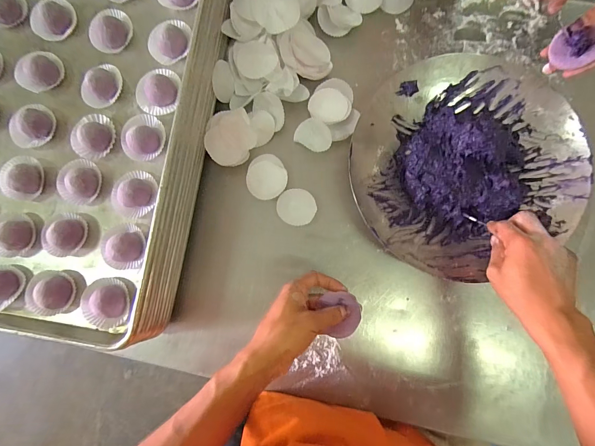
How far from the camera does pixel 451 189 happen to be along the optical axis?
447 mm

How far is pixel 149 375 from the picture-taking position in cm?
127.7

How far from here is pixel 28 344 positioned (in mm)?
1272

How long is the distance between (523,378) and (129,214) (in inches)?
23.23

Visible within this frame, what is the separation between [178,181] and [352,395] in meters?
0.39

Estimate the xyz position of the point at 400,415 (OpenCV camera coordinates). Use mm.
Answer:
(150, 280, 470)

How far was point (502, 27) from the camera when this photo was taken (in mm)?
527

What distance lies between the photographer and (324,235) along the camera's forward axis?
49.8 cm

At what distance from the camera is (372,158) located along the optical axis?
18.42 inches

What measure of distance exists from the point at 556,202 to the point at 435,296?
208 mm

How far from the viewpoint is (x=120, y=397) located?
1.28 m

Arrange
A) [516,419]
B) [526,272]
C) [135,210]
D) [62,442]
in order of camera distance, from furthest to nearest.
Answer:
1. [62,442]
2. [516,419]
3. [135,210]
4. [526,272]

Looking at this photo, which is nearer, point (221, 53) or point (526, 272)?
point (526, 272)

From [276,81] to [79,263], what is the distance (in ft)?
1.24

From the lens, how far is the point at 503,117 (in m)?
0.48

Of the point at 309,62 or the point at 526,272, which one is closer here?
the point at 526,272

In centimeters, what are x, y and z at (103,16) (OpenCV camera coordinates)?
(-26.1, -27.8, 43.5)

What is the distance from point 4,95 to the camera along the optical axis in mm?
463

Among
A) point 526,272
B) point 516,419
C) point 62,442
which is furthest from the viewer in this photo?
point 62,442

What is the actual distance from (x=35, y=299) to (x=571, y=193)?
0.70 metres

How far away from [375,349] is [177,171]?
0.38 meters

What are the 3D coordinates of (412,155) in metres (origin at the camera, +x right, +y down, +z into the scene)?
(0.164, -0.097, 0.462)
